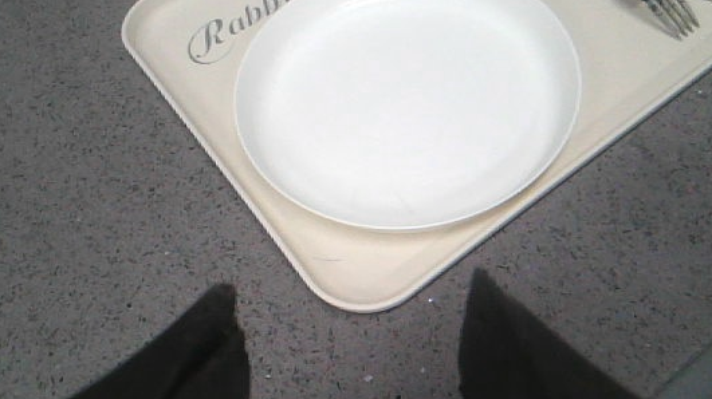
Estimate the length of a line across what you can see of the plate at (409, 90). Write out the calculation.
Real size ≈ 18.1 cm
Opposite edges: (235, 95), (579, 95)
Size in the image = 579 - 235 = 344 px
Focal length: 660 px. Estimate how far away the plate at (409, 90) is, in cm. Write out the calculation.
Depth = focal length · real size / size in the image = 660 · 18.1 / 344 = 34.7 cm
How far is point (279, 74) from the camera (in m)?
0.38
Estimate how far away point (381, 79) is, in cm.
37.1
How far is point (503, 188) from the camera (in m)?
0.32
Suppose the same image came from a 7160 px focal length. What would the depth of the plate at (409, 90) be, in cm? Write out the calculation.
Depth = focal length · real size / size in the image = 7160 · 18.1 / 344 = 376.7 cm
